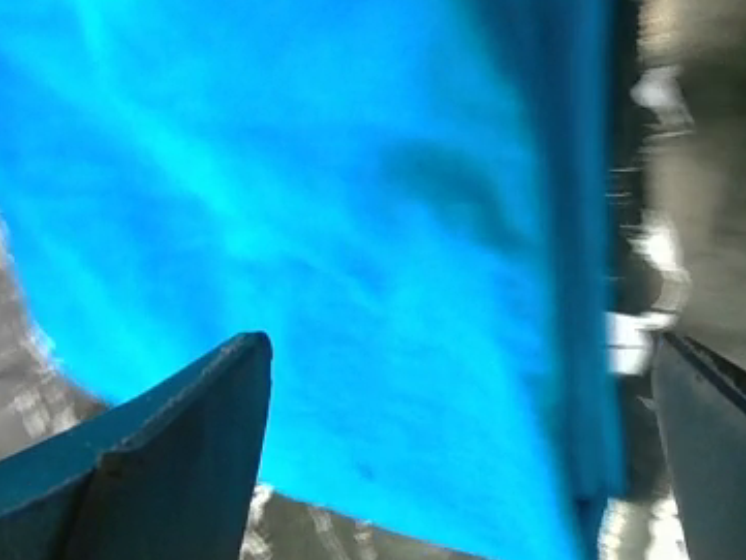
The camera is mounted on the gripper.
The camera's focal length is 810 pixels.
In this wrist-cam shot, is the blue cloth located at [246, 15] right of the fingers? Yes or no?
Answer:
no
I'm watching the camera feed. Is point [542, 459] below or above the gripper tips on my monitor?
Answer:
below
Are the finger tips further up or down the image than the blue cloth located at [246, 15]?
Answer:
down
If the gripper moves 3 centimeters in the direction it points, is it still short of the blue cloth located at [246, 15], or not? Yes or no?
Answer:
yes
